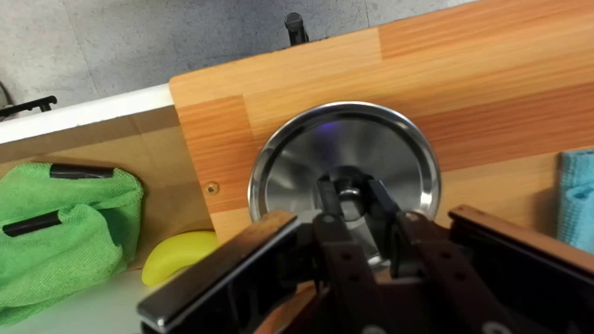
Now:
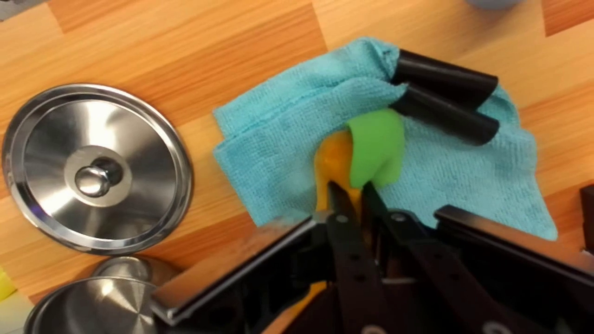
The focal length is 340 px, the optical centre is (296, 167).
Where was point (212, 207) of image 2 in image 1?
hidden
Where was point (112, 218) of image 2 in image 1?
hidden
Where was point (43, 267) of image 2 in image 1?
hidden
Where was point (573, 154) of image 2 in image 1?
out of view
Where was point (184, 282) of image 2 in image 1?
on the gripper
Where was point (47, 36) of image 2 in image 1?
[362, 59]
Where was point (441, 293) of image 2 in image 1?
on the gripper
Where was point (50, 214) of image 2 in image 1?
hidden
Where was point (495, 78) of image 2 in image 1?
out of view
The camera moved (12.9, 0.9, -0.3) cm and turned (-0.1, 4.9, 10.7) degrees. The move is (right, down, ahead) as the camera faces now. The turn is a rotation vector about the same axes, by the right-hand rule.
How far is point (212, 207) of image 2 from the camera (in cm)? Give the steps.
Same point in image 1: hidden, so can't triangulate
Depth by eye ≈ 19.8 cm
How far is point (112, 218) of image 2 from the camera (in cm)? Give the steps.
Same point in image 1: hidden, so can't triangulate
Depth by eye ≈ 19.7 cm
